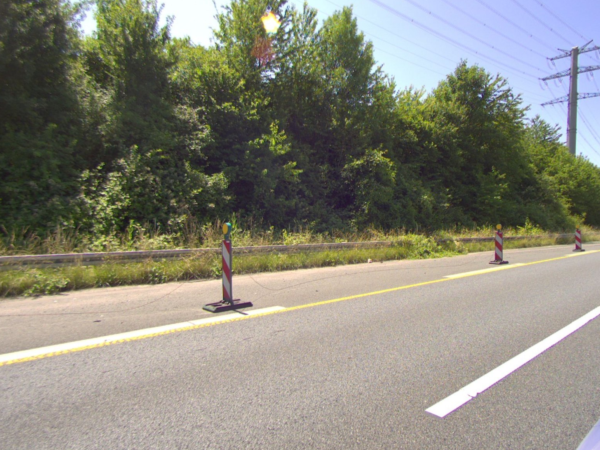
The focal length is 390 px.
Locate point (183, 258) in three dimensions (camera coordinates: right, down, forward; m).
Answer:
(-3.27, 0.89, 10.97)

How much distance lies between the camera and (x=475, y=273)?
37.6 feet

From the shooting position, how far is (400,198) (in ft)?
74.5

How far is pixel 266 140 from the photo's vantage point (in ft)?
61.6

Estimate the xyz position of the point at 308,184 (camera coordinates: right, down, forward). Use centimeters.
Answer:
(46, -201, 1996)

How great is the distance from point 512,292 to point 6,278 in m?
10.8

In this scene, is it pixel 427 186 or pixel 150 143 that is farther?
pixel 427 186

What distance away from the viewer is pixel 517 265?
13616 millimetres

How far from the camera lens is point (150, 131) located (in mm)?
15914

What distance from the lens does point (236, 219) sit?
15208 mm

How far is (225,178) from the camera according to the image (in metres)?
16.2

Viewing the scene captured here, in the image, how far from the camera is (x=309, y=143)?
23474mm

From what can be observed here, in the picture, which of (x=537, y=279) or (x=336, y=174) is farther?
(x=336, y=174)

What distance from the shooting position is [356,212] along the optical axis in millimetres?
20814

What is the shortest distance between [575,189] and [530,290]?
138 ft

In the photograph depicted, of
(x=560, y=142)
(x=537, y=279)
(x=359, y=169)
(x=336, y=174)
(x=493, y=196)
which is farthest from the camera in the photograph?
(x=560, y=142)

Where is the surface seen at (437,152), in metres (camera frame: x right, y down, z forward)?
(10.40, -5.25, 28.81)

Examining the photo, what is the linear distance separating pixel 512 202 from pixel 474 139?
6.49 meters

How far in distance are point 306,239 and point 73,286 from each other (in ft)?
24.6

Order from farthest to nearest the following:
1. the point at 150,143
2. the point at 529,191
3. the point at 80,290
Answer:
1. the point at 529,191
2. the point at 150,143
3. the point at 80,290

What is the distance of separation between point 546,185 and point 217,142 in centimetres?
3503

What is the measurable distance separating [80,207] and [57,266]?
130 inches

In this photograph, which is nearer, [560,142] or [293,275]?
[293,275]
